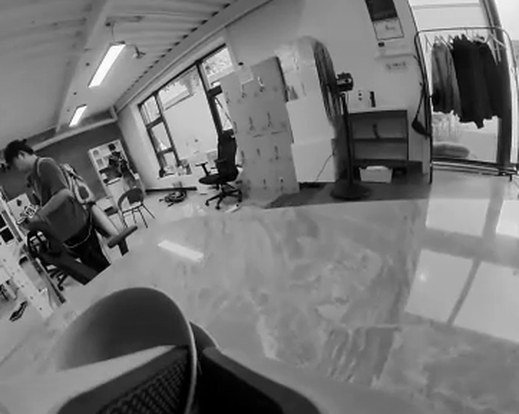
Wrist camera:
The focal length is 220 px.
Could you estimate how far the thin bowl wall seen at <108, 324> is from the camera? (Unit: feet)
0.3
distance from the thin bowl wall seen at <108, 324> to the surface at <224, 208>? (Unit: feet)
11.1
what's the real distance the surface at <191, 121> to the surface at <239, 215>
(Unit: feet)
15.8
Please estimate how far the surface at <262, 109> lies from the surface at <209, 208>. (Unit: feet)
5.8
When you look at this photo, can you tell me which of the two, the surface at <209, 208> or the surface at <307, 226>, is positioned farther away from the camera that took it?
surface at <209, 208>
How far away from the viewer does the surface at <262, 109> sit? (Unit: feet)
9.4
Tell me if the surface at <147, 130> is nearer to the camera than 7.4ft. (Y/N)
N
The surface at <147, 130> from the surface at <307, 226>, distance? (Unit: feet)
20.3
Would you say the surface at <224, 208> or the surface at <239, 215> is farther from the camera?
surface at <224, 208>
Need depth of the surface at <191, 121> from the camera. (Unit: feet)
15.0
